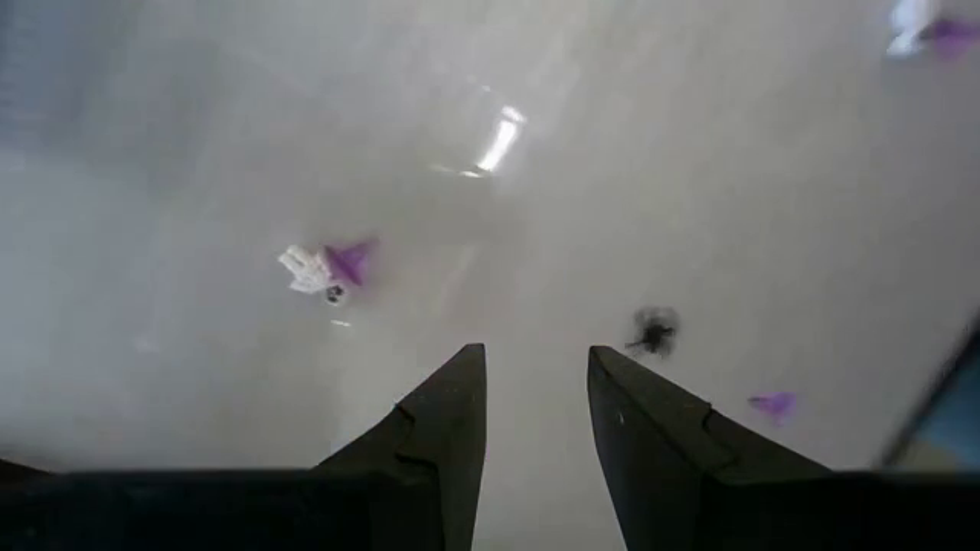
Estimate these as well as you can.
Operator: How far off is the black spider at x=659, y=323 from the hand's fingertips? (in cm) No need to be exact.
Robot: About 19 cm.
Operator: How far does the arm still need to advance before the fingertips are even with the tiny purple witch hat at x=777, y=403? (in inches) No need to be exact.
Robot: Estimated 7 in.
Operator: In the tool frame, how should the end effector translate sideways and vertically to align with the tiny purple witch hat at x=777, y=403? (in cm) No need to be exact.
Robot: Shift 17 cm right and 12 cm down.
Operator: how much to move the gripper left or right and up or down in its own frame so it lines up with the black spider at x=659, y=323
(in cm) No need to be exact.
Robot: It's 8 cm right and 6 cm down in the gripper's frame.
